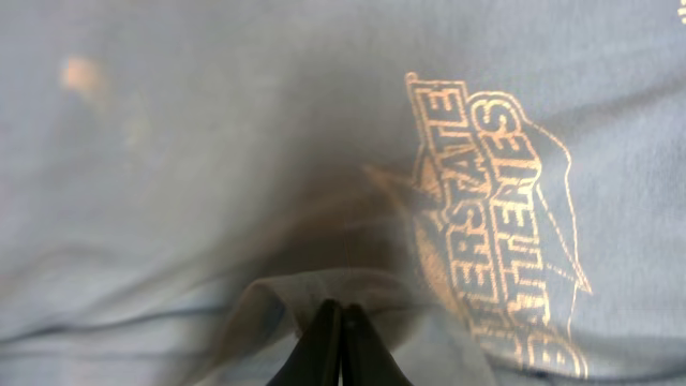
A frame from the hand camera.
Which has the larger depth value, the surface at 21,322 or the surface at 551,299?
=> the surface at 21,322
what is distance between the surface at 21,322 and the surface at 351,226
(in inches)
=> 5.4 inches
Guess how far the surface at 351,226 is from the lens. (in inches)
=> 4.8 inches
